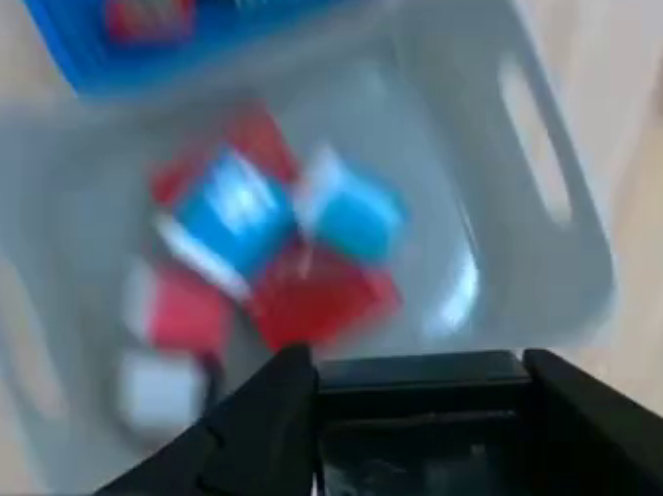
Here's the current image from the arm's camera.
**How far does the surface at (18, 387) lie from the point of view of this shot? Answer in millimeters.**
267 millimeters

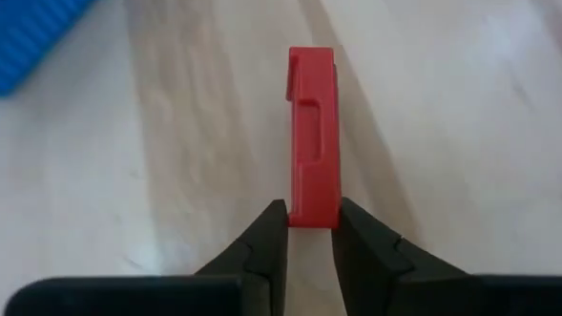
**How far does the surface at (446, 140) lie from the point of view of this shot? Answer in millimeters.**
141 millimeters

